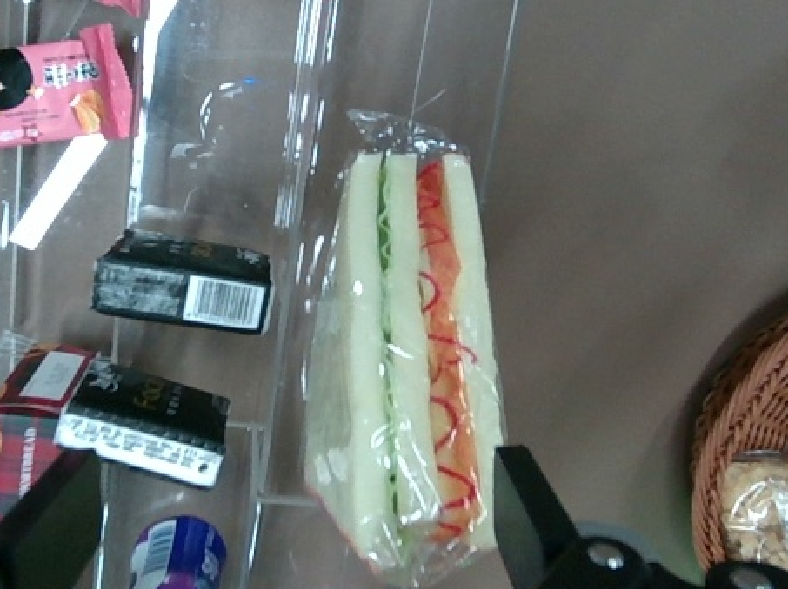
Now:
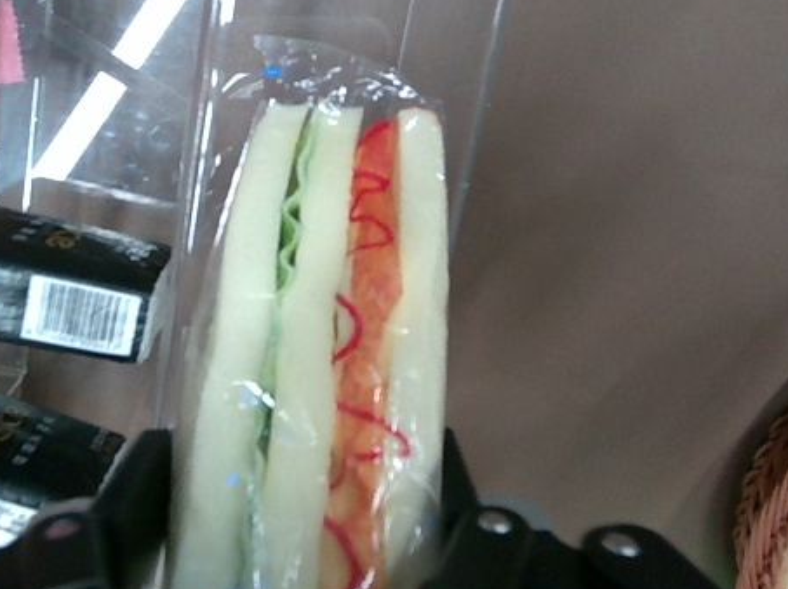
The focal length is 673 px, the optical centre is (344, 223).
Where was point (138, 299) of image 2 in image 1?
[262, 289]
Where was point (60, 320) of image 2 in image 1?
[209, 306]
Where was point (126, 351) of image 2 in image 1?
[255, 325]
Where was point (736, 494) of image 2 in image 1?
[690, 434]
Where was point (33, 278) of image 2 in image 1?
[191, 278]
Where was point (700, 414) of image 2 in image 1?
[658, 372]
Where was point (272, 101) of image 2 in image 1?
[360, 153]
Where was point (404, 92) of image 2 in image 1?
[443, 143]
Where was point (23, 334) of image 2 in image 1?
[184, 317]
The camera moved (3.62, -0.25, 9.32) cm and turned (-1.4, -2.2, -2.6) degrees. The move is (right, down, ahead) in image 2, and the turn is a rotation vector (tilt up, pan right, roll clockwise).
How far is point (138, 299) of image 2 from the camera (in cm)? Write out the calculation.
In image 1: (262, 289)
Lens distortion: small
Without the rotation = (262, 289) rotated by (1.4, 2.2, 2.6) degrees = (286, 269)
Shift in x = 286 − 138 = 148 px
Pixels from centre = 286 − 344 = -58 px
Depth = (focal length × move right − pixels from centre × move ahead) ÷ shift = (673 × 3.62 − (-58) × 9.32) ÷ 148 = (2436.26 − (-540.56)) ÷ 148 = 2976.82 ÷ 148 = 20.1 cm
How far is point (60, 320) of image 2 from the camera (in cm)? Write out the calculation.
In image 1: (209, 306)
Lens distortion: small
Without the rotation = (209, 306) rotated by (1.4, 2.2, 2.6) degrees = (233, 283)
Shift in x = 233 − 60 = 173 px
Pixels from centre = 233 − 344 = -111 px
Depth = (focal length × move right − pixels from centre × move ahead) ÷ shift = (673 × 3.62 − (-111) × 9.32) ÷ 173 = (2436.26 − (-1034.52)) ÷ 173 = 3470.78 ÷ 173 = 20.1 cm
